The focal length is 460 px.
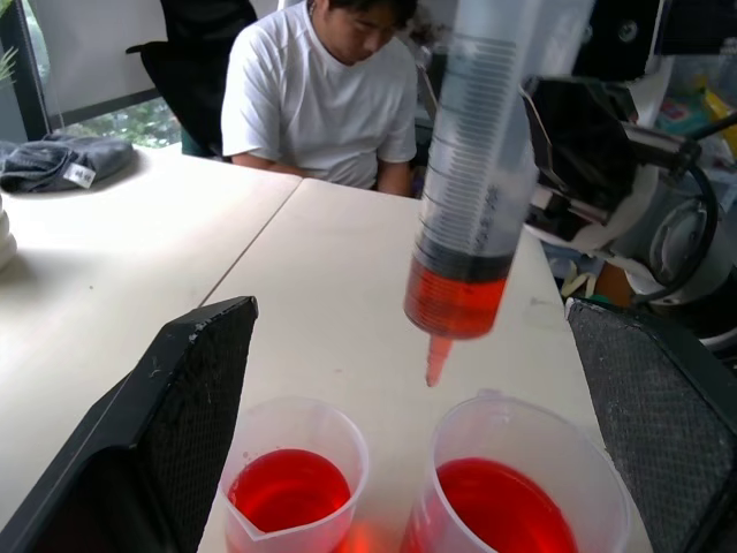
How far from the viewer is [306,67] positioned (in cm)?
96.3

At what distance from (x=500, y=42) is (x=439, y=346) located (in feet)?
0.403

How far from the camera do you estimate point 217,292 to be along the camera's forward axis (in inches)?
18.24

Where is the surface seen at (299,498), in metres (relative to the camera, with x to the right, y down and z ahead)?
(-0.040, 0.125, 0.256)

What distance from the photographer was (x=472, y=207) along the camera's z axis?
0.160 metres

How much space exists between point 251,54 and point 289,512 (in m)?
0.936

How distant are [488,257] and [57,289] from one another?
0.440 meters

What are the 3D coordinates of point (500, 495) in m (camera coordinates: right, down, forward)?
(0.074, 0.126, 0.260)

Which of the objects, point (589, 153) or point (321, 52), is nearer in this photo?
point (589, 153)

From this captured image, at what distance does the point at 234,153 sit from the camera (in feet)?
3.244

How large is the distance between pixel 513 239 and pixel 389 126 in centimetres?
101.1

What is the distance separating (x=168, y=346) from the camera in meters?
0.072

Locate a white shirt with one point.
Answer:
(317, 97)

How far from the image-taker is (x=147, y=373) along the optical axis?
0.066 m

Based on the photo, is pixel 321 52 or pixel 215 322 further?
pixel 321 52

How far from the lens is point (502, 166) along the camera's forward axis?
0.152 metres

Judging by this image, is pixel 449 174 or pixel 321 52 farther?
pixel 321 52

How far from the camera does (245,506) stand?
0.243m
